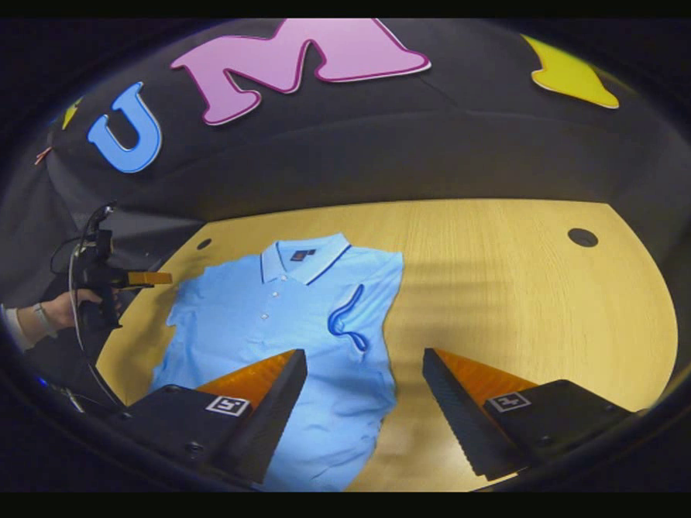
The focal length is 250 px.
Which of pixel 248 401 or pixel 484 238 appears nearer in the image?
pixel 248 401

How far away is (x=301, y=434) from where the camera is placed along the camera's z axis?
0.21 metres

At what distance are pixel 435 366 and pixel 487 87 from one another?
0.44 meters

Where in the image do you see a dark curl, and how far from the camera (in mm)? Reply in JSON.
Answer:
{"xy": [334, 320], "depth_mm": 328}

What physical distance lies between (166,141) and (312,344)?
56.3cm

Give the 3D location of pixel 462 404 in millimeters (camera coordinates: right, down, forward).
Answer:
(46, 67, 76)

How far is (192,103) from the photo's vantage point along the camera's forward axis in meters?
0.31

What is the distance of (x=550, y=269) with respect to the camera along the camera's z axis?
0.29 m

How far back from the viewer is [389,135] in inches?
15.27

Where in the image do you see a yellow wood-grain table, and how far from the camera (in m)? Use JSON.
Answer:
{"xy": [521, 282], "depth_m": 0.294}

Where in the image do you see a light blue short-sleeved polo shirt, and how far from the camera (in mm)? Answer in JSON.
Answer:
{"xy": [285, 328], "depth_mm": 342}

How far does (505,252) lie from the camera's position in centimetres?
34.8

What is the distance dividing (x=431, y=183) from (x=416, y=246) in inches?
7.11

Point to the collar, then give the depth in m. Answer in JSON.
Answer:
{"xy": [304, 257], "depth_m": 0.462}

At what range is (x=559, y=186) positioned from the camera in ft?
1.22

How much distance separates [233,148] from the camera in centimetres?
43.5

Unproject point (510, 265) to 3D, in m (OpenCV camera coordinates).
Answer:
(0.256, 0.012, 0.324)

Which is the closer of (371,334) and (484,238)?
(371,334)

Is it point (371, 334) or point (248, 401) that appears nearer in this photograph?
point (248, 401)

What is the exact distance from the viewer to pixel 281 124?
384 mm

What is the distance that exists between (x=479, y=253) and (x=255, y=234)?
1.696 ft
